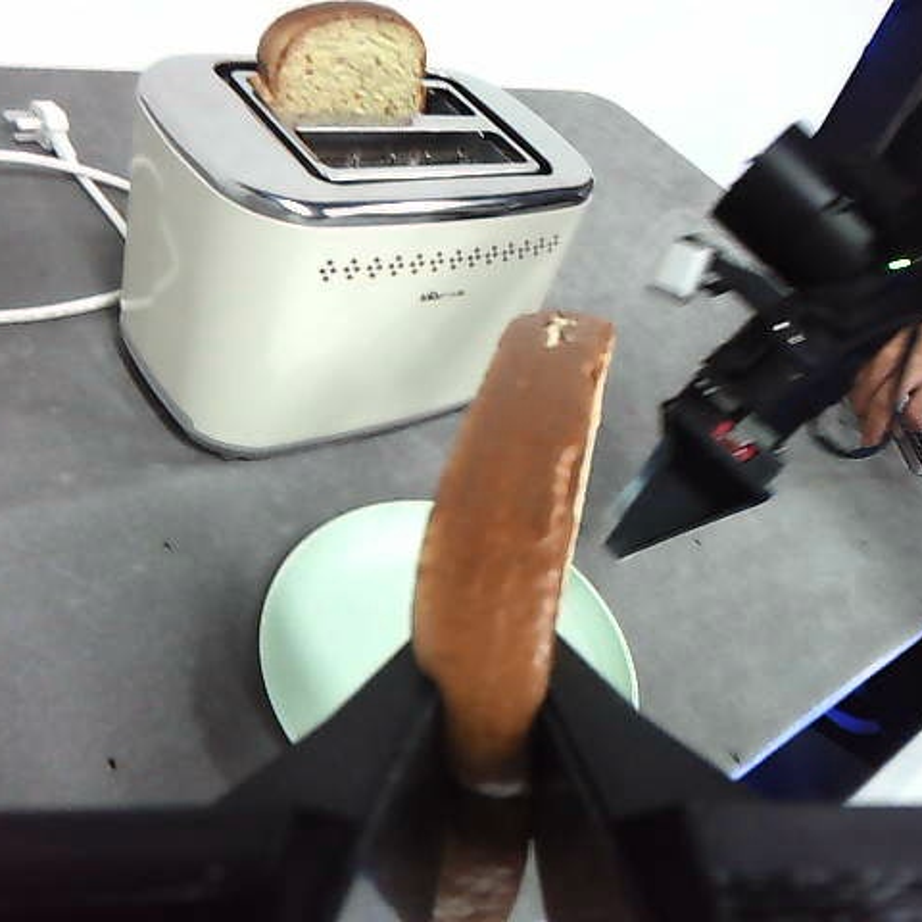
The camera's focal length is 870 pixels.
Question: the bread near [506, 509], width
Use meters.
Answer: That'd be about 0.017 metres.

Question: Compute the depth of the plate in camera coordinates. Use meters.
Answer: 0.463 metres from the camera.

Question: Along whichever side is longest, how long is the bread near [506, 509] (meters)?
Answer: close to 0.064 metres

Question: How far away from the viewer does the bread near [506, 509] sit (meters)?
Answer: Roughly 0.097 metres.

